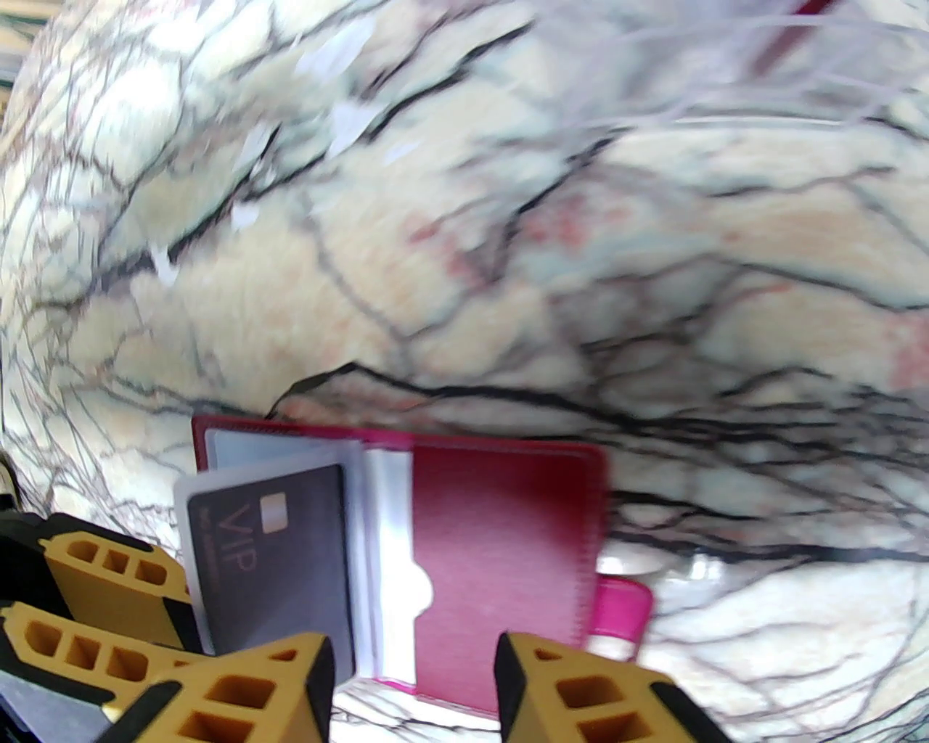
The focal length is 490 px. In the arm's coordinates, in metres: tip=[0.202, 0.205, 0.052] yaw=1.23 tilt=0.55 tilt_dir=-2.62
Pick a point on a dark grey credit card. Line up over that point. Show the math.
Dark grey credit card: pixel (269, 540)
Where the gripper would land: (500, 526)
Gap right in the picture ≈ -0.059 m
Gap up in the picture ≈ -0.004 m
Picture right, in the arm's axes = (cos(yaw), sin(yaw)) = (cos(1.23), sin(1.23)) = (0.334, 0.942)
Picture up, in the arm's axes = (-sin(yaw), cos(yaw)) = (-0.942, 0.334)
Move = gap right × picture right + gap up × picture up = -0.059 × (0.334, 0.942) + (-0.004) × (-0.942, 0.334) = (-0.016, -0.057) m
New position = tip + move = (0.202, 0.205) + (-0.016, -0.057) = (0.186, 0.148) m
Distance to move = √((-0.016)² + (-0.057)²) = 0.059 m
Lined up before moving (within 0.02 m)? 0.059 ≥ 0.02, so no
